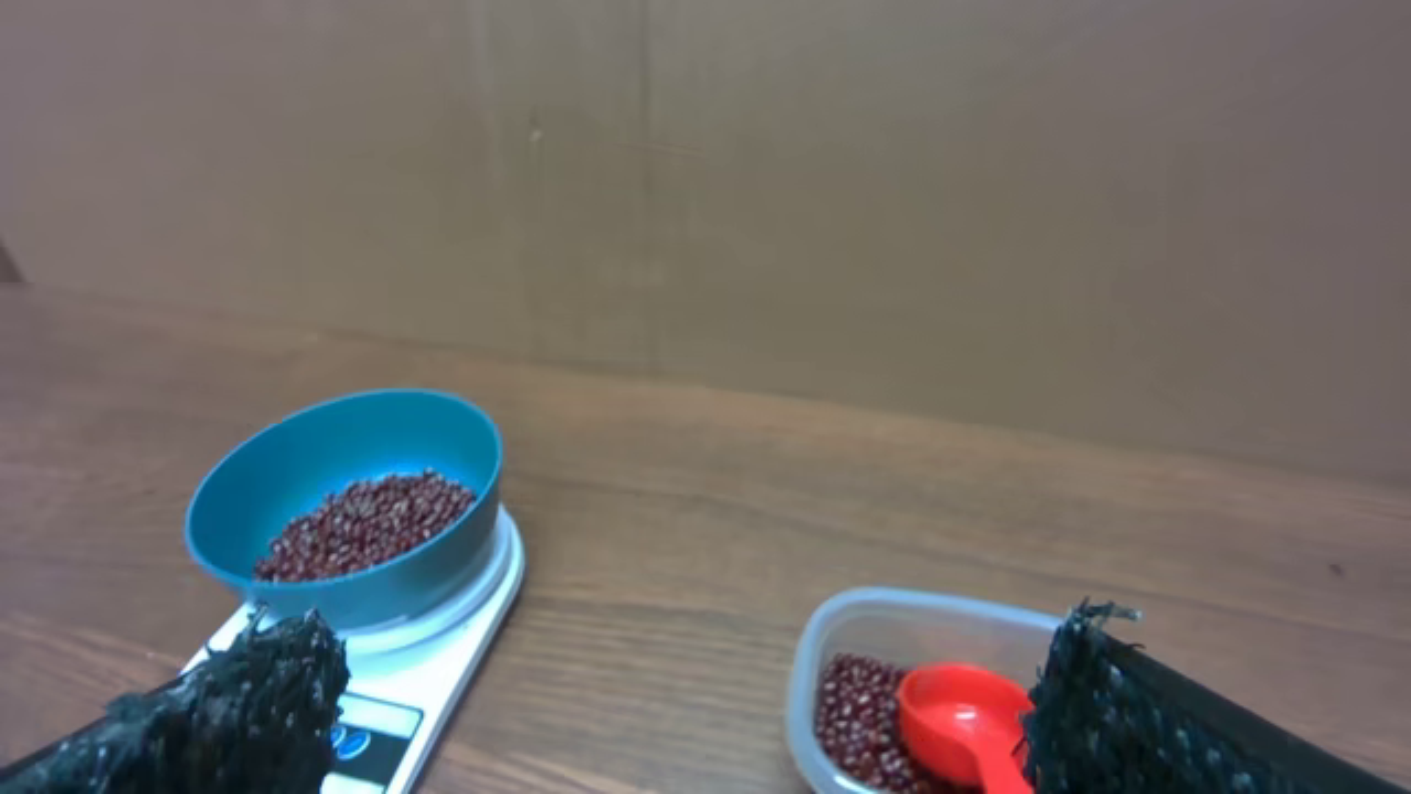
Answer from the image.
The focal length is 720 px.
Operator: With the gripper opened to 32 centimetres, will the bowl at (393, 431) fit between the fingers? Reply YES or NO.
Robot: YES.
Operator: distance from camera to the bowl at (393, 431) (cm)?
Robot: 48.2 centimetres, roughly.
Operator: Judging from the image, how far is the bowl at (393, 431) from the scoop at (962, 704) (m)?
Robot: approx 0.386 metres
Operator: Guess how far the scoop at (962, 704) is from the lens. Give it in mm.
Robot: About 367 millimetres.
